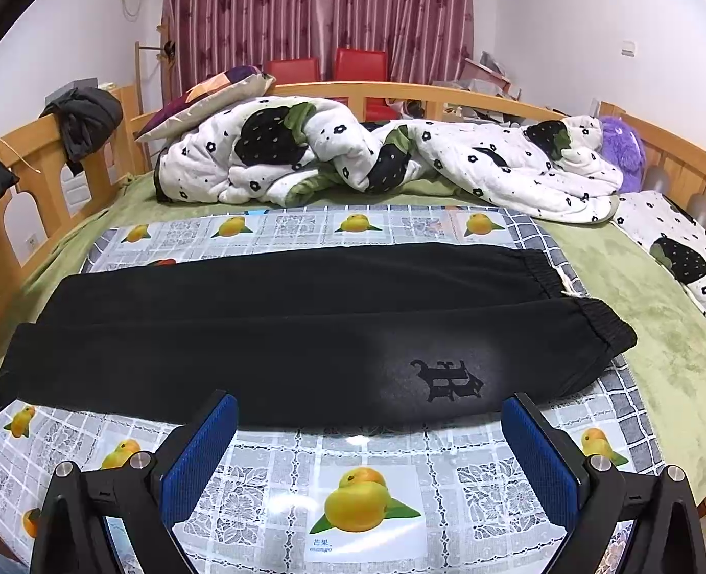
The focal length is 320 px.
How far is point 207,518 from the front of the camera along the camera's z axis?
196 mm

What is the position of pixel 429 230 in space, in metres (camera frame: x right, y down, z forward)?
(0.143, -0.107, 0.575)

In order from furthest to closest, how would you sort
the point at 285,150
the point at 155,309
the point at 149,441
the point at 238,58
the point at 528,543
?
the point at 238,58 > the point at 285,150 > the point at 155,309 > the point at 149,441 > the point at 528,543

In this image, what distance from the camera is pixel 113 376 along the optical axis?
0.293 m

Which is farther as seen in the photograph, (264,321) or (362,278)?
(362,278)

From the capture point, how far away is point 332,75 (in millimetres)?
1874

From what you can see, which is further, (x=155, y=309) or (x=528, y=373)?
(x=155, y=309)

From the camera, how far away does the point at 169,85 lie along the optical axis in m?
1.776

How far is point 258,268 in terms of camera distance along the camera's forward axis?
0.466 meters

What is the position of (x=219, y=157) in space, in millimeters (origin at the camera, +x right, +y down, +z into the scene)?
(-318, -311, 659)

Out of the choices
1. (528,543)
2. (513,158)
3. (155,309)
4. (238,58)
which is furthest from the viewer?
(238,58)

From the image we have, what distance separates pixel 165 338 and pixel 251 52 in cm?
229.2

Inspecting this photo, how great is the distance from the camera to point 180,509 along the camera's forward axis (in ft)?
0.191

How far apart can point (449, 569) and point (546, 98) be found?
2138 mm

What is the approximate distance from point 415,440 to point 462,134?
2.922 feet

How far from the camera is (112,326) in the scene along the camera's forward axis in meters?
0.361

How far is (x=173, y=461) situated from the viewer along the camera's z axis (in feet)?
0.210

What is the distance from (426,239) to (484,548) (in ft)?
1.587

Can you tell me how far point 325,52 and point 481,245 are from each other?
82.10 inches

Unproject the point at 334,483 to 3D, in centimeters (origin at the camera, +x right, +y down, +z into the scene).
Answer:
(-1.8, 16.9, 23.3)

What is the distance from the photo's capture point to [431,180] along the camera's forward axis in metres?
0.745

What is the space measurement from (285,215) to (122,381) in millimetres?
437

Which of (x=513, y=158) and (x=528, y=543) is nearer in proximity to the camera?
(x=528, y=543)
